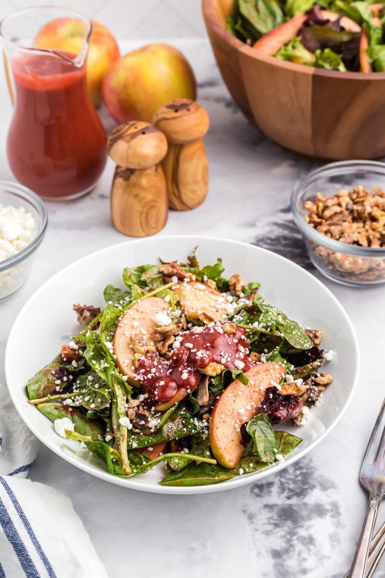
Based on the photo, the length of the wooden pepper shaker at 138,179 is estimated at 0.085 m.
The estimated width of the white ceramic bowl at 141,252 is 0.231 m.
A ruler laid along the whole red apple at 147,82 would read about 0.079 m.
